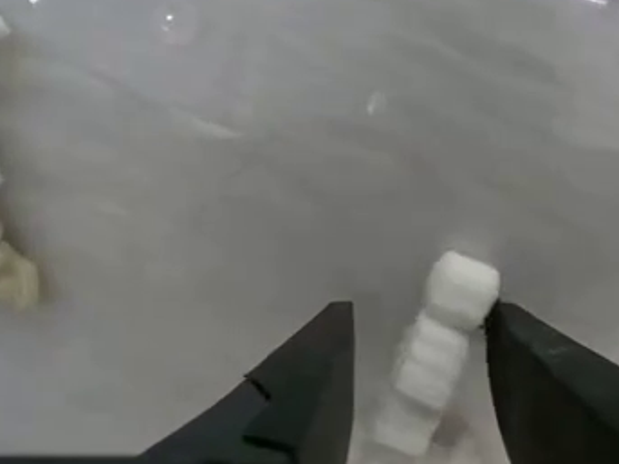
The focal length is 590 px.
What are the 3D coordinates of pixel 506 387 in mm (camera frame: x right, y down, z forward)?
(32, 25, 92)

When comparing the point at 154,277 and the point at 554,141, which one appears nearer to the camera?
the point at 554,141

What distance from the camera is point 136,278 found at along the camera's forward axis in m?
0.122

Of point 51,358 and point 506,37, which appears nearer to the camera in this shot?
point 506,37

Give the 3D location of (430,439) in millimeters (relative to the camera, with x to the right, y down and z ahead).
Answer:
(23, 40, 110)

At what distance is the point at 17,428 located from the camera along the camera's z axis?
13.9 cm

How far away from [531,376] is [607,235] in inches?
1.33

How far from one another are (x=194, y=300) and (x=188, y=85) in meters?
0.042

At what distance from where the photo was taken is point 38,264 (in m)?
0.126

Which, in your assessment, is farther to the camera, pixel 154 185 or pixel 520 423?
pixel 154 185

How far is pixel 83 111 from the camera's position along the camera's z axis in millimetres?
115

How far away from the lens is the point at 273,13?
10.2 centimetres

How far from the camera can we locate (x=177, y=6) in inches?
4.16

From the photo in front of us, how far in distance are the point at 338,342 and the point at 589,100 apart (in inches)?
2.27

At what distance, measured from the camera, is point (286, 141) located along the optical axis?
107mm

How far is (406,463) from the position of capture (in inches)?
4.37

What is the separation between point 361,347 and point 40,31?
0.273 ft

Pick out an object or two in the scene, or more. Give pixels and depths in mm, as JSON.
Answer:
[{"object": "white bony trinket", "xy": [441, 334], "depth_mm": 103}]
